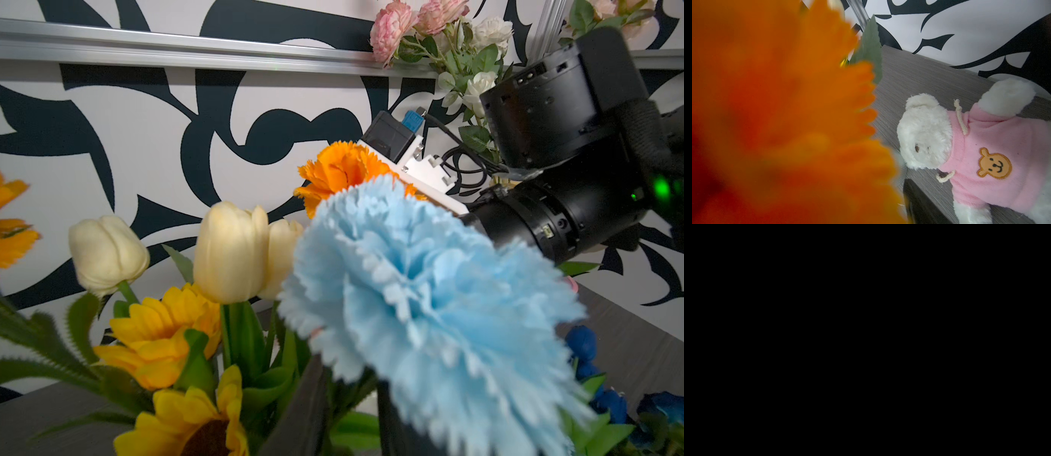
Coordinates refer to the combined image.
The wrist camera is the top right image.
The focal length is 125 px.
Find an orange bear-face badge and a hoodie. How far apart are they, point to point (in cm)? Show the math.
Orange bear-face badge: pixel (994, 166), depth ≈ 16.7 cm
Hoodie: pixel (1003, 135), depth ≈ 16.5 cm
Gap across the image ≈ 3.9 cm
Depth gap = 16.7 - 16.5 = 0.2 cm
Straight-line distance = √(gap across the image² + depth gap²) = √(3.9² + 0.2²) = 3.9 cm
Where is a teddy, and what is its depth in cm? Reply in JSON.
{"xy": [925, 135], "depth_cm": 20.7}
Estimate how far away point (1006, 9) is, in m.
0.200
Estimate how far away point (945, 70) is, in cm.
34.8
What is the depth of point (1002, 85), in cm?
16.7
